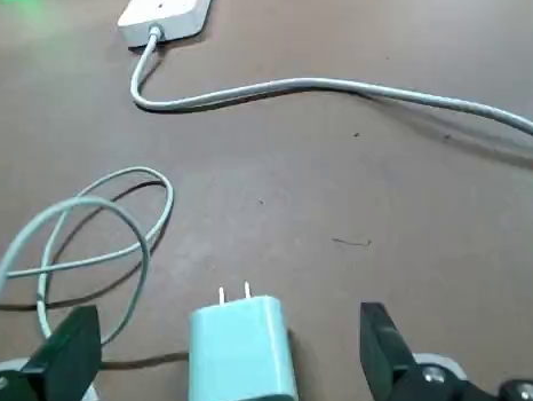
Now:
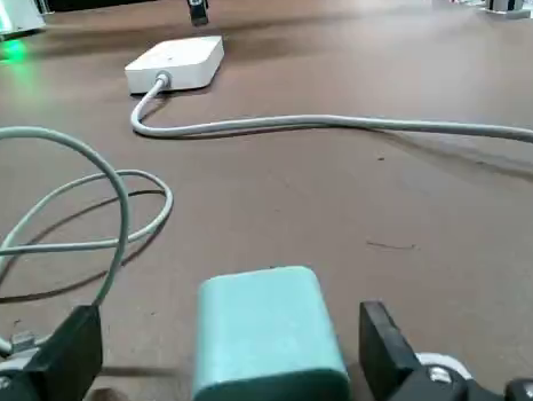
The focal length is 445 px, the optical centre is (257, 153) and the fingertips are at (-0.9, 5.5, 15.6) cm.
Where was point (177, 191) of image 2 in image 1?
[178, 184]
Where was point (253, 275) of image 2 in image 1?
[230, 306]
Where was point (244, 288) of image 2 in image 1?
[222, 320]
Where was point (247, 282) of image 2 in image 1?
[225, 314]
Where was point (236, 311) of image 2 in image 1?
[216, 343]
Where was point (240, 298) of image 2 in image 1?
[219, 330]
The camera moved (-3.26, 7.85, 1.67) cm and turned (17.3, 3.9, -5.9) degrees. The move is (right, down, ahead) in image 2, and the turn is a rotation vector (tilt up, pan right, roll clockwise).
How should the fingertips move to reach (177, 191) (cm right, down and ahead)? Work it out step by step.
Same point in image 1: (178, 184)
Lens distortion: small
With the camera's turn undone = (178, 184) rotated by (-17.3, -3.9, 5.9) degrees = (129, 317)
Shift in y = 317 - 191 = 126 px
Pixels from centre = 317 - 153 = 164 px
Depth = (focal length * move down - pixels from centre * move ahead) / shift = (445 * 7.85 - 164 * 1.67) / 126 = (3493.25 - 273.88) / 126 = 3219.37 / 126 = 25.6 cm
Right of the camera = (x - centre x) * depth / focal length = (177 - 257) * 25.6 / 445 = -4.6 cm
Down from the camera = (y - centre y) * depth / focal length = (191 - 153) * 25.6 / 445 = 2.2 cm
Offset = (right, down, depth) - fingertips = (-4.6, 2.2, 25.6) - (-0.9, 5.5, 15.6) = (-3.7, -3.3, 10.0) cm
Between the fingers? no
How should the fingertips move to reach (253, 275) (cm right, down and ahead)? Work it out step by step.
Same point in image 1: (230, 306)
Lens distortion: small
With the camera's turn undone = (230, 306) rotated by (-17.3, -3.9, 5.9) degrees = (166, 475)
Shift in y = 475 - 275 = 200 px
Pixels from centre = 475 - 153 = 322 px
Depth = (focal length * move down - pixels from centre * move ahead) / shift = (445 * 7.85 - 322 * 1.67) / 200 = (3493.25 - 537.74) / 200 = 2955.51 / 200 = 14.8 cm
Right of the camera = (x - centre x) * depth / focal length = (253 - 257) * 14.8 / 445 = -0.1 cm
Down from the camera = (y - centre y) * depth / focal length = (275 - 153) * 14.8 / 445 = 4.1 cm
Offset = (right, down, depth) - fingertips = (-0.1, 4.1, 14.8) - (-0.9, 5.5, 15.6) = (0.8, -1.4, -0.8) cm
Between the fingers? maybe
